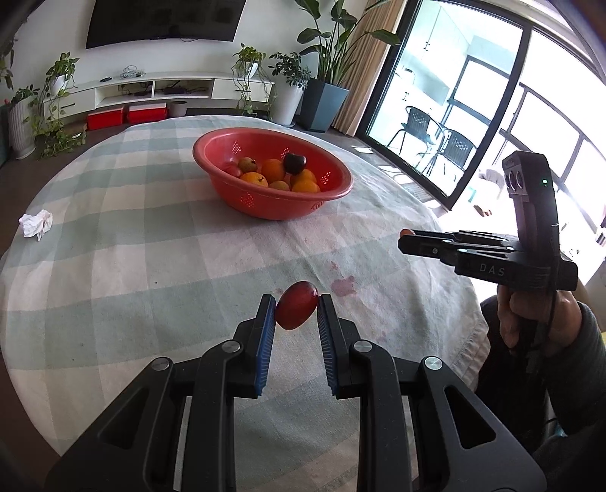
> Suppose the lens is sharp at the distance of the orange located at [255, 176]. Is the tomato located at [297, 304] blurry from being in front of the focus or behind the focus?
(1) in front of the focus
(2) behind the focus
1
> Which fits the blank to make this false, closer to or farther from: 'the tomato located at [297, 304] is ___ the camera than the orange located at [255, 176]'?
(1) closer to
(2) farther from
2
